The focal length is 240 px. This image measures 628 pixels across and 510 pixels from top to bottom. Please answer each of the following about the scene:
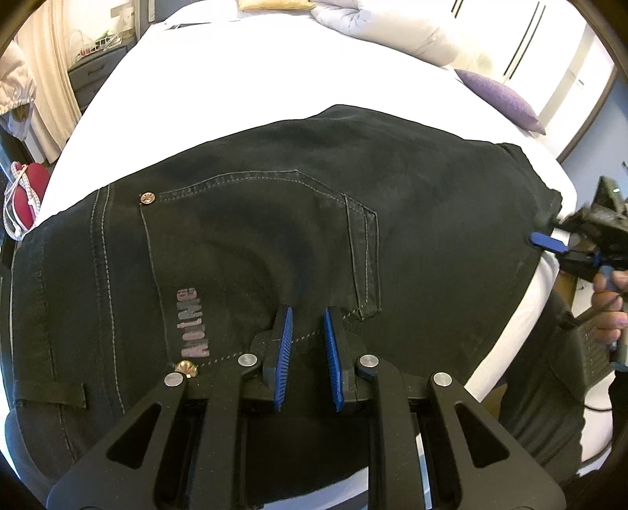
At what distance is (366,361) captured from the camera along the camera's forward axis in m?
0.08

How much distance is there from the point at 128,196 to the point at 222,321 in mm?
129

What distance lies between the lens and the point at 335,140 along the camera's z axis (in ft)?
0.72

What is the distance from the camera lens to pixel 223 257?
0.15 m

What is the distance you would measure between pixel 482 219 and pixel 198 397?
28.9 centimetres

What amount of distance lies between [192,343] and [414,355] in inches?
5.37

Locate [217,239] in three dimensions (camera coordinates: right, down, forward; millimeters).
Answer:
(-60, -9, 155)

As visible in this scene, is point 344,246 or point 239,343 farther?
point 344,246

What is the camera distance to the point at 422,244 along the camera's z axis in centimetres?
18.7

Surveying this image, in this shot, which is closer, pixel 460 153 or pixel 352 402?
pixel 352 402

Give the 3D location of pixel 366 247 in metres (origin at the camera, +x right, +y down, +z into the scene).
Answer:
(0.042, -0.004, 0.175)

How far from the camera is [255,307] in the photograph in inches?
5.54

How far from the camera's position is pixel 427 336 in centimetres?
14.8

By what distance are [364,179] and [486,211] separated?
0.523ft

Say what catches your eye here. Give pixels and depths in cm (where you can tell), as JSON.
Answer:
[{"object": "white bed", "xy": [243, 66], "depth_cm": 35.3}, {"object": "yellow cushion", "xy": [270, 5]}, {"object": "purple cushion", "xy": [498, 98]}, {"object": "white pillow", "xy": [393, 27]}]

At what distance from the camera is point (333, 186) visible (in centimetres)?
19.6

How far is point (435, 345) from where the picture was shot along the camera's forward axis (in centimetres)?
14.4

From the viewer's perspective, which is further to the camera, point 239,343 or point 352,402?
point 239,343
